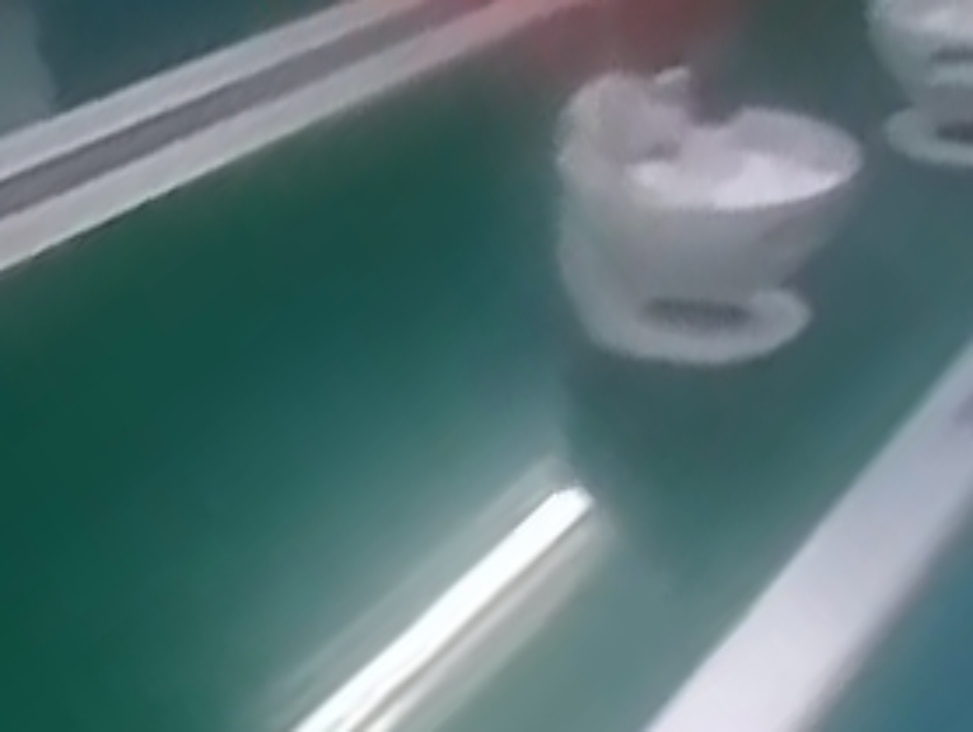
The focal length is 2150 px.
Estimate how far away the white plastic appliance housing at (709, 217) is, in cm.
92.9
